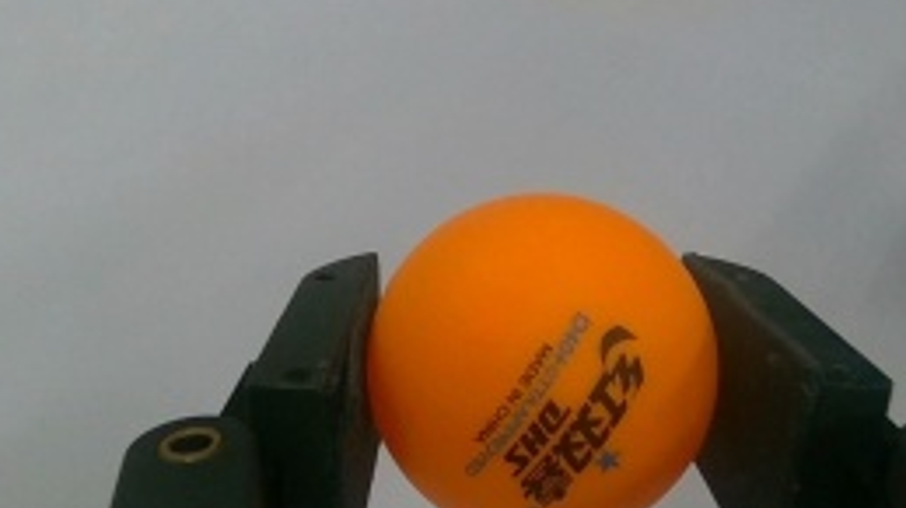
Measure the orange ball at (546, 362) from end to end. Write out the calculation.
Physical size ~ 4.1 cm
Edge pixels: (419, 490), (662, 247)
Apparent size = sqrt((662 - 419)**2 + (490 - 247)**2) = 344 px
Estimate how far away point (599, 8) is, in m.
0.323
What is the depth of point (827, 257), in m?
0.262
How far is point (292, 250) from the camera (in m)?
0.230
